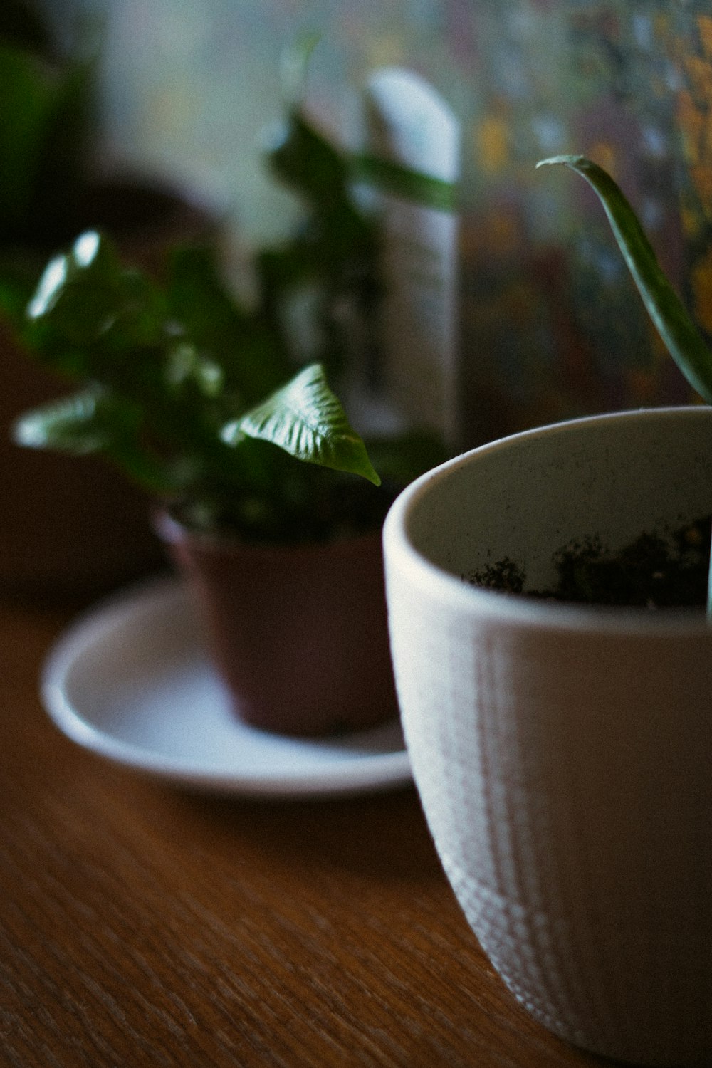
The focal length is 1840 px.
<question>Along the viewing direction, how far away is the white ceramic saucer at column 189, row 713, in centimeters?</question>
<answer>59.0 cm</answer>
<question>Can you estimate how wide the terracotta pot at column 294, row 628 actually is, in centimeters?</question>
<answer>9.1 cm</answer>
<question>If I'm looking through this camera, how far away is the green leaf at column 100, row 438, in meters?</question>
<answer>0.538 m</answer>
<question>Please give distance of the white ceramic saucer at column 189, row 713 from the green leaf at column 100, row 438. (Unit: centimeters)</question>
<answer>10.2 cm</answer>
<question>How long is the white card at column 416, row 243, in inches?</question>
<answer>4.5 in</answer>
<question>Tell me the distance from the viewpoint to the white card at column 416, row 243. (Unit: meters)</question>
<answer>0.595 m</answer>
